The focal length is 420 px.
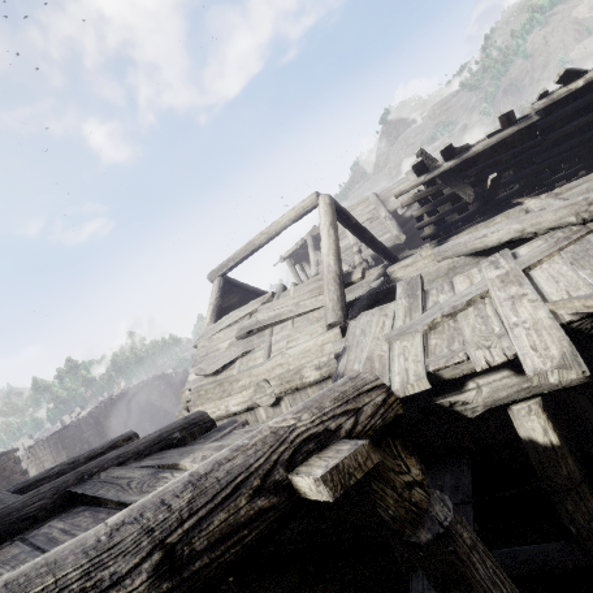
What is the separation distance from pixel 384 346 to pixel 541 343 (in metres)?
2.32

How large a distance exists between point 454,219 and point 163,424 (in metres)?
38.9

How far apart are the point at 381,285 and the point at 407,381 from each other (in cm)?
653

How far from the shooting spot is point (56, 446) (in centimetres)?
3474

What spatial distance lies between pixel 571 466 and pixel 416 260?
30.1ft

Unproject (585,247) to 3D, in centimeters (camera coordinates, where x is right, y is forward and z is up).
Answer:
(390, 599, 69)

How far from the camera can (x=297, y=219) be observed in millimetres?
12664

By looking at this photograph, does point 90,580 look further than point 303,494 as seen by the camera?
No

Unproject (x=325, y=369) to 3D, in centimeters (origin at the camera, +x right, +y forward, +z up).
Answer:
(55, 860, -145)

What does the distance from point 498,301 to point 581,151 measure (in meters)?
9.74

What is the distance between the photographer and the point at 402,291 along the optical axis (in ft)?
26.1

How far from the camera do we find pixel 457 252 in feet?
31.5

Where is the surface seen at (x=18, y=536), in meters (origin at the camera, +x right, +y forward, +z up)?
(-1.93, 2.86, -1.65)

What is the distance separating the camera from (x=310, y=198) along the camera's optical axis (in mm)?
12283

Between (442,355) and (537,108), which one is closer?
(442,355)

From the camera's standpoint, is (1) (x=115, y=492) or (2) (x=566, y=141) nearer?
(1) (x=115, y=492)

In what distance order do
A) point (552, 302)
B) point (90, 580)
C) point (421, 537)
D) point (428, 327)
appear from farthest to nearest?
1. point (428, 327)
2. point (552, 302)
3. point (421, 537)
4. point (90, 580)

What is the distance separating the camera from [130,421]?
42.9 m

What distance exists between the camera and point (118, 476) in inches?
125

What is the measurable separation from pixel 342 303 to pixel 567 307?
14.9 ft

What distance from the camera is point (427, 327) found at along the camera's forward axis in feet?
20.5

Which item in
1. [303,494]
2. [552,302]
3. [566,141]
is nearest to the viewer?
[303,494]

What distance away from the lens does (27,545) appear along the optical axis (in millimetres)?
2561
